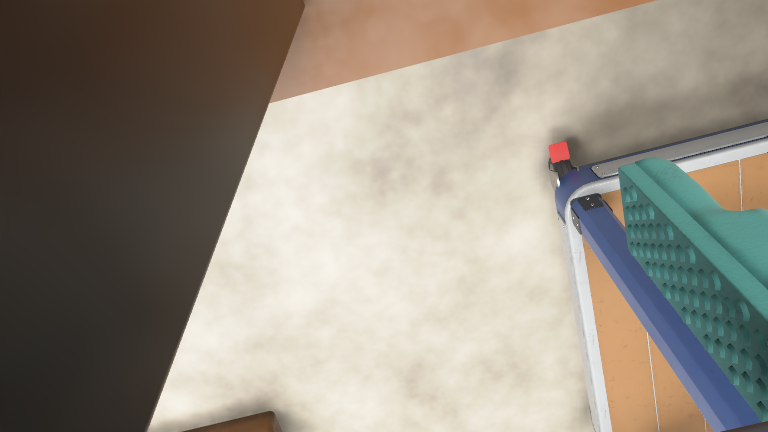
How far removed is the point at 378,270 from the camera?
135.5 cm

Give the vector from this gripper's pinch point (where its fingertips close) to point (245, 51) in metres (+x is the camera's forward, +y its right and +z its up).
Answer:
(0.030, -0.031, 0.054)

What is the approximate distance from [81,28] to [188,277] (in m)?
0.04

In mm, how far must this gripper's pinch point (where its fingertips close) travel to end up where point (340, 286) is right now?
1222

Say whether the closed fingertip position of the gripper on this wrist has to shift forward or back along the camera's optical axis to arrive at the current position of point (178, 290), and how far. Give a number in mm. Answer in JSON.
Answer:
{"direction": "back", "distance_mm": 56}

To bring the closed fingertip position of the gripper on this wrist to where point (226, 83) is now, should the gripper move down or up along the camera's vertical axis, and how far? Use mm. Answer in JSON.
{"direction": "up", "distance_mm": 41}

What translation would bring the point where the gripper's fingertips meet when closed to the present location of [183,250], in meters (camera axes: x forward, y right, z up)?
(-0.050, -0.024, 0.007)

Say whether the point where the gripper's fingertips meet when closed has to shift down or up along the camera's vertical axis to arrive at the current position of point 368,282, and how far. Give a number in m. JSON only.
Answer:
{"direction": "down", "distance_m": 0.115}

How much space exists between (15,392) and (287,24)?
23.2 centimetres

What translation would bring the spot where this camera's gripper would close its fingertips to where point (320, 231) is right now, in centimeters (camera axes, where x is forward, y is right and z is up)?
(116.4, -11.2, -1.6)

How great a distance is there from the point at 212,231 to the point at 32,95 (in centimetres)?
4.8

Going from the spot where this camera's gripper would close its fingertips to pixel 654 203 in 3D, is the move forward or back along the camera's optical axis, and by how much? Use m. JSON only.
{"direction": "back", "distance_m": 0.025}

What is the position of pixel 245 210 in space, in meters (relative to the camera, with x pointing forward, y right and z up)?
(1.292, -0.250, 0.010)

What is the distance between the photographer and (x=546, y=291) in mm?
1391

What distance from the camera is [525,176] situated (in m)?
1.29

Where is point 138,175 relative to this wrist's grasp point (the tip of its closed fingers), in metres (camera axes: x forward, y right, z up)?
(-0.059, -0.028, 0.018)

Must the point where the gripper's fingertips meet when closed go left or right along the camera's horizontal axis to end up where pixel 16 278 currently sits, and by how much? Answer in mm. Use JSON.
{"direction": "left", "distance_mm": 27}

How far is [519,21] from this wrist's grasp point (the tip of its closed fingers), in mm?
250

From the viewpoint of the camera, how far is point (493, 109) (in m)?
1.23

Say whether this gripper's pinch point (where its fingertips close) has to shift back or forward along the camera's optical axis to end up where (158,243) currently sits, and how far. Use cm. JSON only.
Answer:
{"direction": "back", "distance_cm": 5.8}
